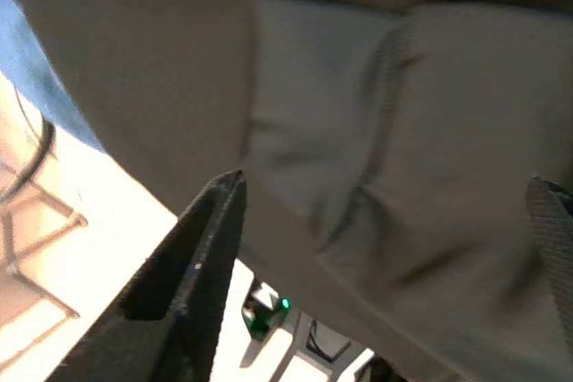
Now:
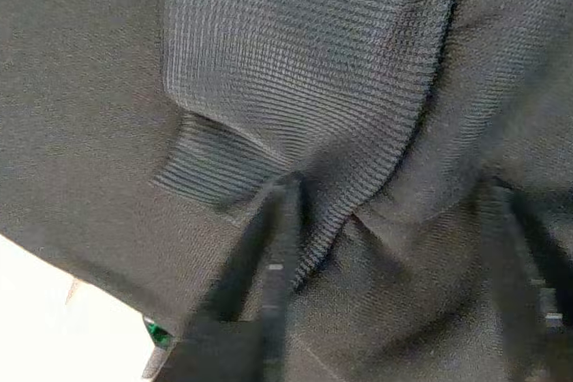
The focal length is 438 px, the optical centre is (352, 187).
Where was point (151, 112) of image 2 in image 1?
[251, 116]
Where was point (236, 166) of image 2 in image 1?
[298, 145]
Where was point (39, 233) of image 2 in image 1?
[183, 198]
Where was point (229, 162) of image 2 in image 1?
[294, 143]
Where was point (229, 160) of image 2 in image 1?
[294, 142]
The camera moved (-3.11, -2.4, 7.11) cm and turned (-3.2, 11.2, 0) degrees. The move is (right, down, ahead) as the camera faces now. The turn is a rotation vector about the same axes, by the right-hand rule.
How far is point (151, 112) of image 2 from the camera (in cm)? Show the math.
In image 1: (251, 116)
Lens distortion: small
Corrected for the turn = (251, 116) rotated by (3.2, -11.2, 0) degrees = (154, 85)
Shift in y = 85 - 112 = -27 px
Pixels from centre = 85 - 187 = -102 px
Depth = (focal length · move down - pixels from centre · move ahead) / shift = (438 · (-2.4) - (-102) · 7.11) / (-27) = (-1051.2 - (-725.22)) / (-27) = -325.98 / (-27) = 12.1 cm
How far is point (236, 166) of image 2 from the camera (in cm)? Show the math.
In image 1: (298, 145)
Lens distortion: small
Corrected for the turn = (298, 145) rotated by (3.2, -11.2, 0) degrees = (207, 118)
Shift in y = 118 - 166 = -48 px
Pixels from centre = 118 - 187 = -69 px
Depth = (focal length · move down - pixels from centre · move ahead) / shift = (438 · (-2.4) - (-69) · 7.11) / (-48) = (-1051.2 - (-490.59)) / (-48) = -560.61 / (-48) = 11.7 cm
